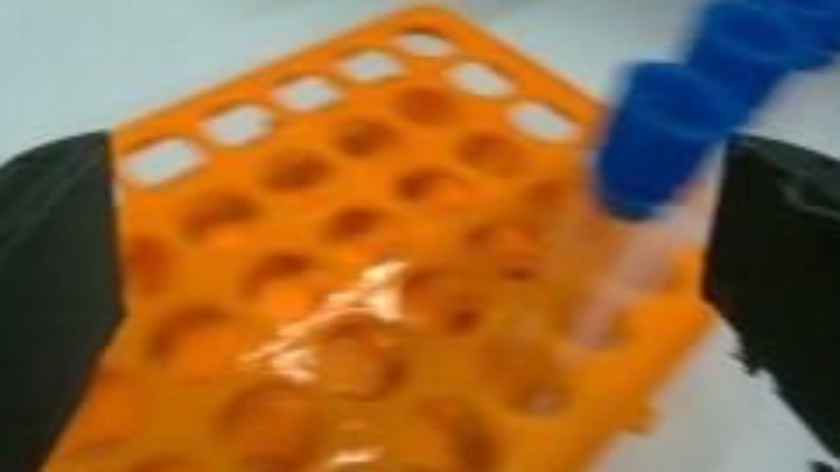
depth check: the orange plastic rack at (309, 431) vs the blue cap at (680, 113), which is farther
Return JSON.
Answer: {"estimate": "orange plastic rack"}
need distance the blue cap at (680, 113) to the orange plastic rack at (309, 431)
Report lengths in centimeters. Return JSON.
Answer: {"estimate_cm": 8.3}
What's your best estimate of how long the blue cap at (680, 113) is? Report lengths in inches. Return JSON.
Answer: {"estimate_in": 0.8}
